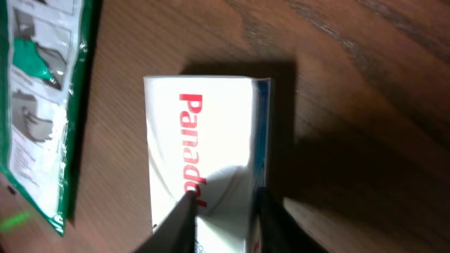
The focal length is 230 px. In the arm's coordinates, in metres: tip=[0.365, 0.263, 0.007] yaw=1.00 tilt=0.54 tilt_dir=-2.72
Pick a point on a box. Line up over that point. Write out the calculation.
Box: at (207, 111)
Spot straight below the gripper: (222, 209)
Offset right in the image ≈ -0.003 m
Offset up in the image ≈ 0.041 m
Image right, in the arm's axes = (cos(yaw), sin(yaw)) = (cos(1.00), sin(1.00)) = (0.540, 0.841)
Image up, in the arm's axes = (-sin(yaw), cos(yaw)) = (-0.841, 0.540)
Move = offset right · image right + offset up · image up = -0.003 · (0.540, 0.841) + 0.041 · (-0.841, 0.540) = (-0.036, 0.020) m
Goal = tip + move = (0.365, 0.263) + (-0.036, 0.020) = (0.329, 0.283) m
Distance to move = √((-0.036)² + 0.020²) = 0.041 m
Already lined up (within 0.02 m)? 0.041 ≥ 0.02, so no
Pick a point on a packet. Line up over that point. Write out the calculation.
Packet: at (47, 38)
Spot straight below the gripper: (222, 209)
Offset right in the image ≈ -0.121 m
Offset up in the image ≈ 0.081 m
Image right, in the arm's axes = (cos(yaw), sin(yaw)) = (cos(1.00), sin(1.00)) = (0.540, 0.841)
Image up, in the arm's axes = (-sin(yaw), cos(yaw)) = (-0.841, 0.540)
Move = offset right · image right + offset up · image up = -0.121 · (0.540, 0.841) + 0.081 · (-0.841, 0.540) = (-0.133, -0.058) m
Goal = tip + move = (0.365, 0.263) + (-0.133, -0.058) = (0.232, 0.205) m
Distance to move = √((-0.133)² + (-0.058)²) = 0.145 m
Already lined up (within 0.02 m)? 0.145 ≥ 0.02, so no
